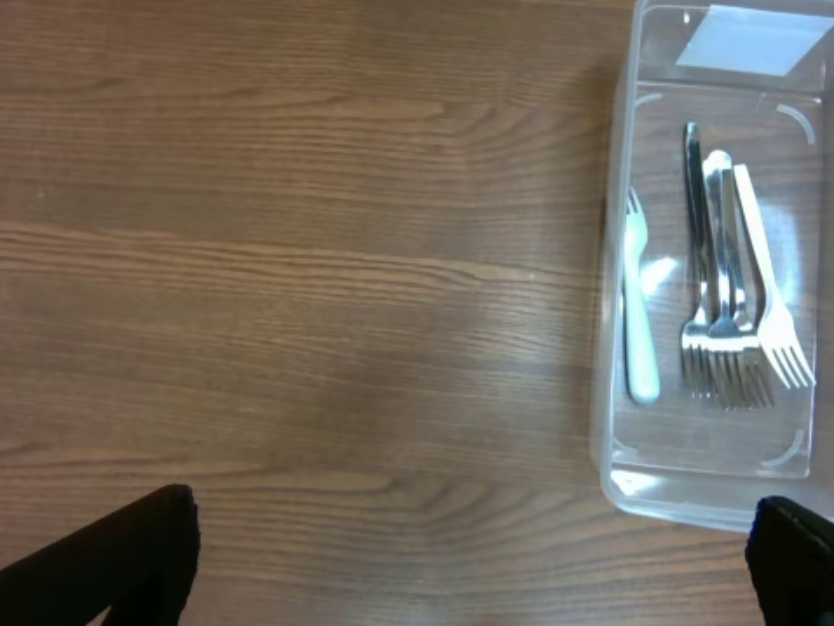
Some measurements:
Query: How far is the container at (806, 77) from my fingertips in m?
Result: 0.45 m
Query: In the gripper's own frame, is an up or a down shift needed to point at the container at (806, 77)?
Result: up
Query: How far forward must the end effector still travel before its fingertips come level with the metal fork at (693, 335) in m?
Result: 0.29 m
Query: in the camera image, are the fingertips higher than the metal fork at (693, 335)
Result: no
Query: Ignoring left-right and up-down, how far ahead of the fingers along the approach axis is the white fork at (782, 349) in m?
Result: 0.28 m
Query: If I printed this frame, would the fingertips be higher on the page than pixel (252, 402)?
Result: no
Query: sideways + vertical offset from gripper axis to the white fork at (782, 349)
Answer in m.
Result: 0.22 m to the right, then 0.13 m down
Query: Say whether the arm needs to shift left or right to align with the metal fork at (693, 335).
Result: right
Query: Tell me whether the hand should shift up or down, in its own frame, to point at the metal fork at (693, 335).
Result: down
